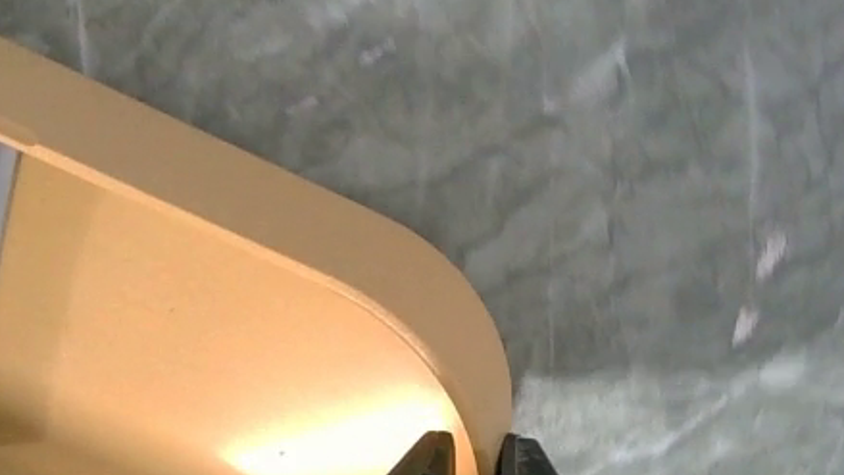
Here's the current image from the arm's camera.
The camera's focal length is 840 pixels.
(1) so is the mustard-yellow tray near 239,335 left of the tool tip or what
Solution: yes
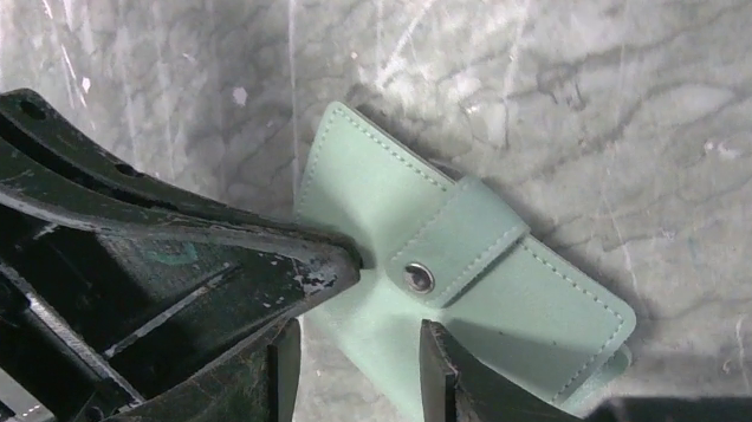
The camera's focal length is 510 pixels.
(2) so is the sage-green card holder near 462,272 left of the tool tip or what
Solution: no
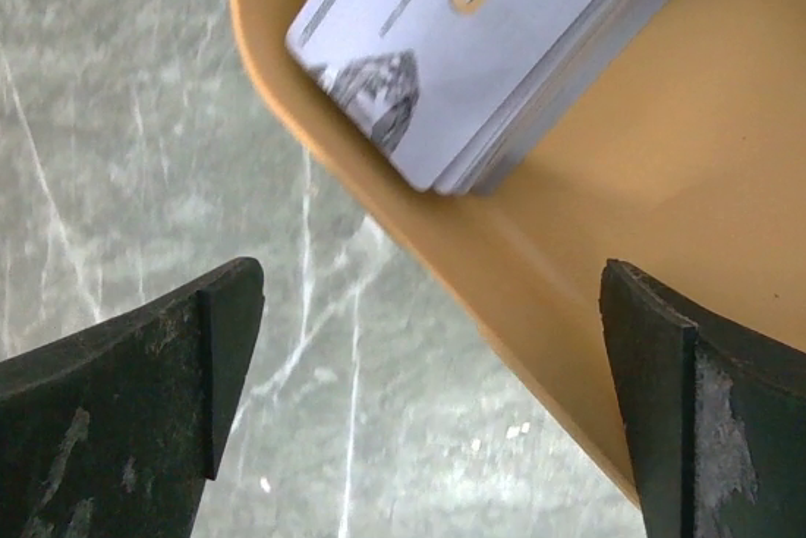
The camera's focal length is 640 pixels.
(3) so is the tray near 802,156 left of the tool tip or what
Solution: no
